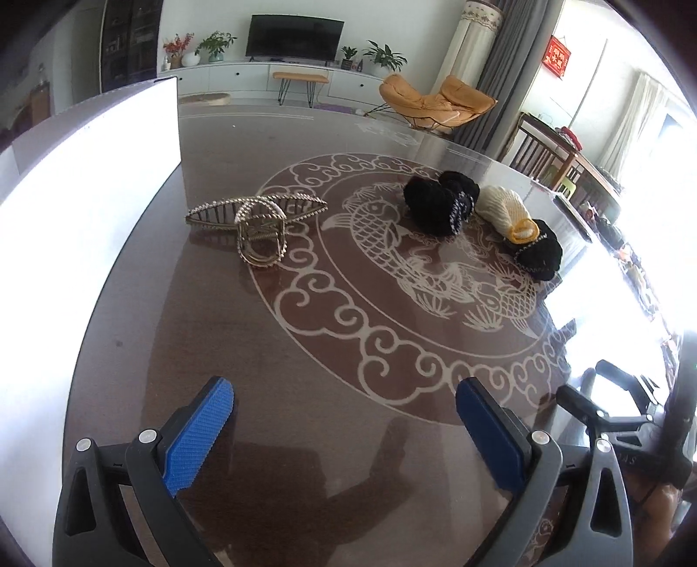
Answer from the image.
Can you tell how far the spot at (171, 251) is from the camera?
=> From the viewpoint of this photo, the spot at (171, 251) is 15.7 cm away.
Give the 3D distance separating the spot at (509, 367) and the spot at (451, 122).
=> Going straight from the spot at (509, 367) to the spot at (451, 122) covers 198.1 cm.
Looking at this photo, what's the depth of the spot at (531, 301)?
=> In camera coordinates, the spot at (531, 301) has a depth of 21.5 cm.
